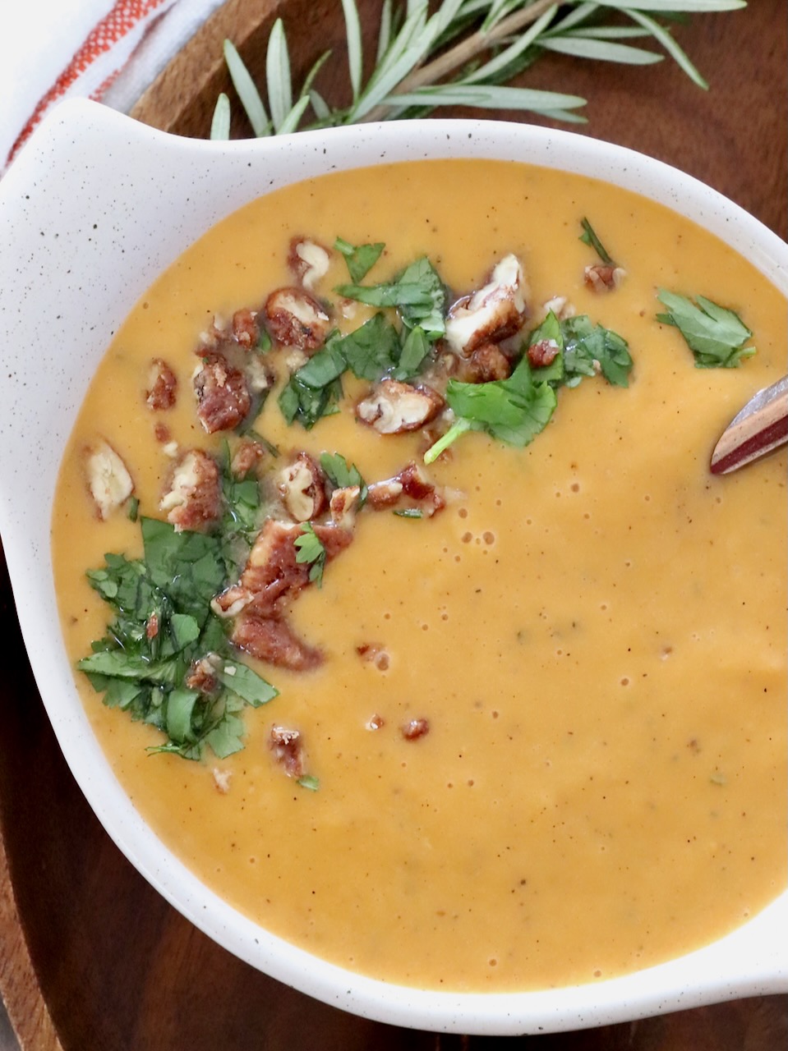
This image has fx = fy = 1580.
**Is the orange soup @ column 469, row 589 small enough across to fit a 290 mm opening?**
Yes

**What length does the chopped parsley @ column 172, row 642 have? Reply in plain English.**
I'd guess 39 mm.

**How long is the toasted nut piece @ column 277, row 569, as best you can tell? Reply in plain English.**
About 23 mm, I think.

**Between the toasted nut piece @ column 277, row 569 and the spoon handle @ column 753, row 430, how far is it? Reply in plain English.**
It comes to 77 mm.

